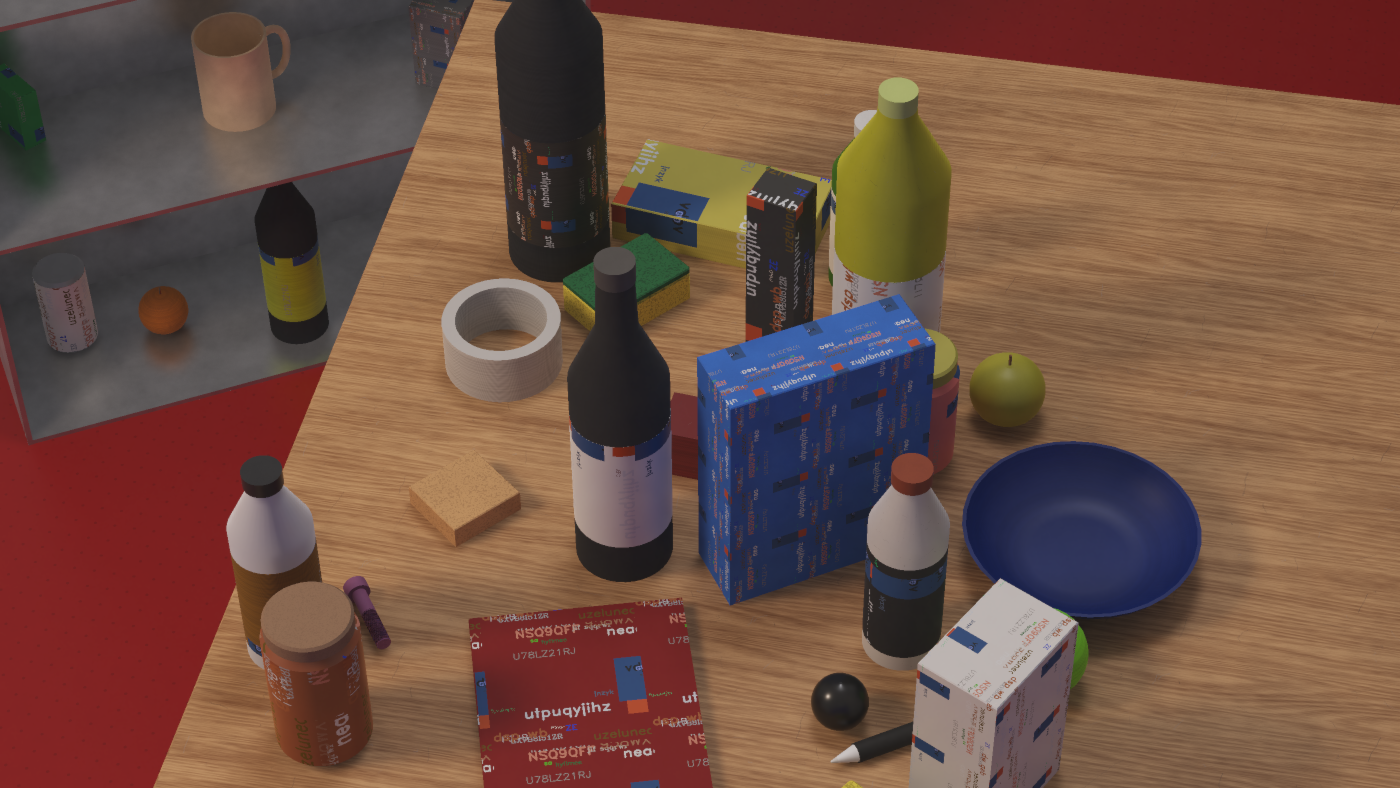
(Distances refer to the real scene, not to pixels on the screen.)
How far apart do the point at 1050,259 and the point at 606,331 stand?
1.839 ft

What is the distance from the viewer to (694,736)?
6.993 feet

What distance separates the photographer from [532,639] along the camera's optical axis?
7.212 feet

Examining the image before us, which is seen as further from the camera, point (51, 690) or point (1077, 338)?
point (51, 690)

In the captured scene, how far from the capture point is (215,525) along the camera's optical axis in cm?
356.3

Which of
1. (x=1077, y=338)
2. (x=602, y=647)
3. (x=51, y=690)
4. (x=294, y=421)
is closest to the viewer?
(x=602, y=647)

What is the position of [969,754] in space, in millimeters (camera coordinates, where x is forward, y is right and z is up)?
(2001, 185, -248)

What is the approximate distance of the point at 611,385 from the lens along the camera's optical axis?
83.14 inches

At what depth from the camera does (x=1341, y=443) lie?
2.352m

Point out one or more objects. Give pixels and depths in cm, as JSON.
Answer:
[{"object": "jar", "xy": [316, 674], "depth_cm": 204.6}]

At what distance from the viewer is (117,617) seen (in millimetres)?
3458

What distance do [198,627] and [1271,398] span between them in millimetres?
1524

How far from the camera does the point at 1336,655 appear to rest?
2195 millimetres

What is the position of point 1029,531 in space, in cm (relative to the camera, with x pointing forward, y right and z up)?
(228.1, 25.8, -10.8)

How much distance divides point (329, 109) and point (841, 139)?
116.4cm

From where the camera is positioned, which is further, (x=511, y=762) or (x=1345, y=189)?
(x=1345, y=189)

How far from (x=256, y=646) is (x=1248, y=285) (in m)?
0.903

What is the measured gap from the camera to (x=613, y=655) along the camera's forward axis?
2.187 metres
